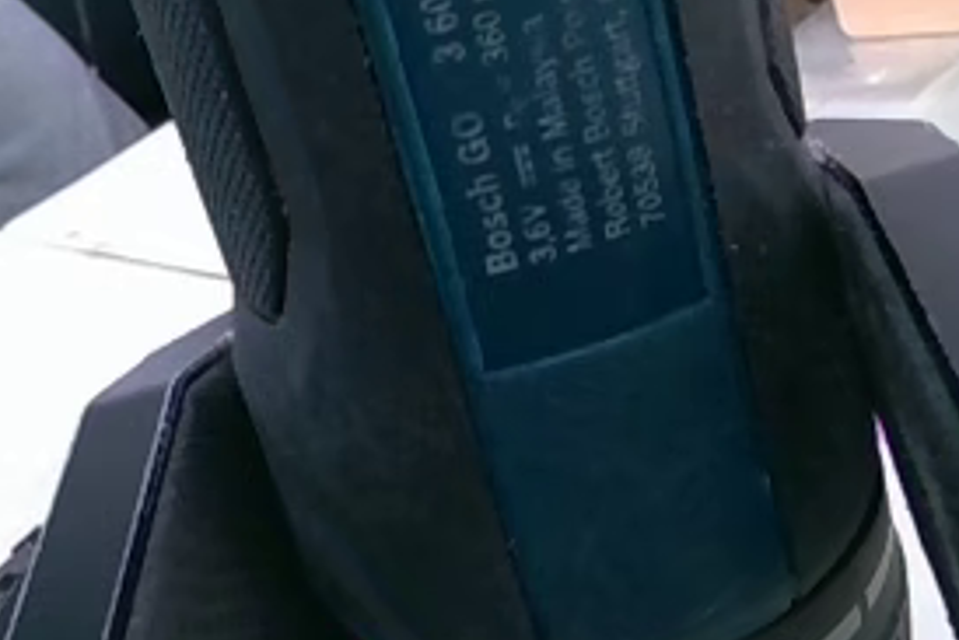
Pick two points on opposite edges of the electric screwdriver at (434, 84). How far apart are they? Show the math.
True span ≈ 3.0 cm
Endpoints: (180, 132), (782, 19)
Apparent span = √((782 − 180)² + (132 − 19)²) = 613 px
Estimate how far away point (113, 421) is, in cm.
7.9
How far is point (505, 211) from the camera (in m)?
0.066
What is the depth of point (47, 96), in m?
0.983
